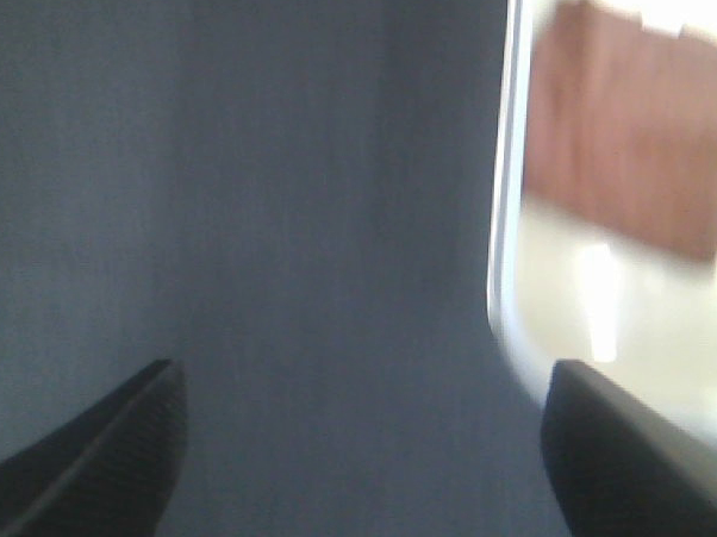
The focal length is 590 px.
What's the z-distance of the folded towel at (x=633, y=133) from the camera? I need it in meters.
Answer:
Around 0.403 m.
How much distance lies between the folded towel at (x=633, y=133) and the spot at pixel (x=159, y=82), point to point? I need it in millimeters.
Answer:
Around 343 mm.
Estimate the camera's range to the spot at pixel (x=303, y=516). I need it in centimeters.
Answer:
Around 41.9 cm.
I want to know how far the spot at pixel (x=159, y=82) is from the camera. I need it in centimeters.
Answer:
Around 44.9 cm.
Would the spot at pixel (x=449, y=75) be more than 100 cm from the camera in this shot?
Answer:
Nope.
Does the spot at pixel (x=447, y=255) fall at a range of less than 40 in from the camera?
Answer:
Yep.
